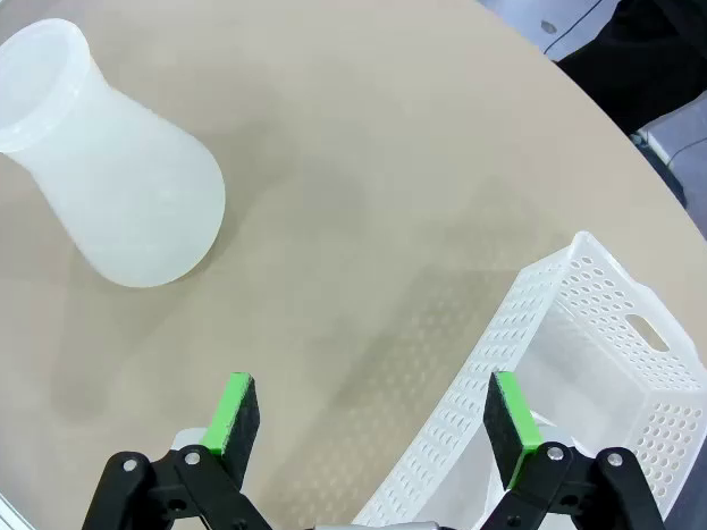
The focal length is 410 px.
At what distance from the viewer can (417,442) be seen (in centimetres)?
24.5

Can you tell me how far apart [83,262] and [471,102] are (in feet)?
1.026

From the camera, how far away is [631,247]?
12.33 inches

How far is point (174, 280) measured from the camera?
0.807ft

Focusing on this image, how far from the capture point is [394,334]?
264mm

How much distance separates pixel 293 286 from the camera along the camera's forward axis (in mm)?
258

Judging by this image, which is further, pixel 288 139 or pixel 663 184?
pixel 663 184

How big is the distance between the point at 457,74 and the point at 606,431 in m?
0.326

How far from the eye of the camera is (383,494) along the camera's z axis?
0.235 meters

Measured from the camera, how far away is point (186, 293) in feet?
0.807

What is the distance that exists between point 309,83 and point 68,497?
13.90 inches

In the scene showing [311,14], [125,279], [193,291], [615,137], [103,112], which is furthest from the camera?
[615,137]

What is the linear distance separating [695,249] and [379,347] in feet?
1.210

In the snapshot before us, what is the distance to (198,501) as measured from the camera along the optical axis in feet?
0.254

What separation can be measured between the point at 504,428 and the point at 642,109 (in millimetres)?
883

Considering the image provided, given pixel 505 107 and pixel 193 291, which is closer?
pixel 193 291

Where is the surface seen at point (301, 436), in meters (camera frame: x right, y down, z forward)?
(-0.034, 0.109, 0.244)

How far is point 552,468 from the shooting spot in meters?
0.085

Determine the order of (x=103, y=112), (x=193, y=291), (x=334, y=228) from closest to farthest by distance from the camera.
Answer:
(x=103, y=112) < (x=193, y=291) < (x=334, y=228)

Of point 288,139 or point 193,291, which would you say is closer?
point 193,291

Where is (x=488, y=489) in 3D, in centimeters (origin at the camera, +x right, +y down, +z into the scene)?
(9.9, 16.5, 25.8)

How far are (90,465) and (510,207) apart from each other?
35.9 centimetres

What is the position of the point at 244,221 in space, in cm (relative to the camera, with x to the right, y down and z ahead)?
(-7.1, -2.8, 25.9)
